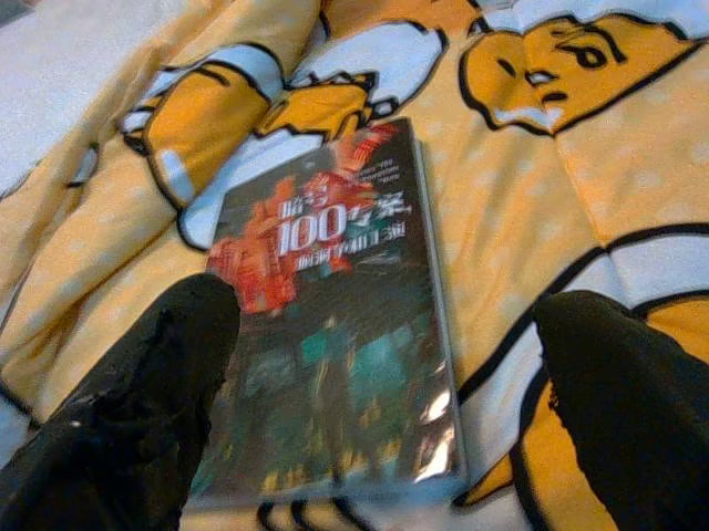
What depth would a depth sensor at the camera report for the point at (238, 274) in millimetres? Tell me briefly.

256 mm.

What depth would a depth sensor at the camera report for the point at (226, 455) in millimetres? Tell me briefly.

191 mm.

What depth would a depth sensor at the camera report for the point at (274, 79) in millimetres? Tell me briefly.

357 mm.

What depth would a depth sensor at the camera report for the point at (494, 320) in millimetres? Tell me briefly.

181 mm.

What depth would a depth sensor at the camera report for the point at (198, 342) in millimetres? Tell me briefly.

80 mm.

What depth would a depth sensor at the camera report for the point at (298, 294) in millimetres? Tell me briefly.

226 mm.

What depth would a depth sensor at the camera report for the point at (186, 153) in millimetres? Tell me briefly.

313 mm from the camera.

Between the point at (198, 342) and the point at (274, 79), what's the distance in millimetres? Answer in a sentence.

It comes to 322 mm.

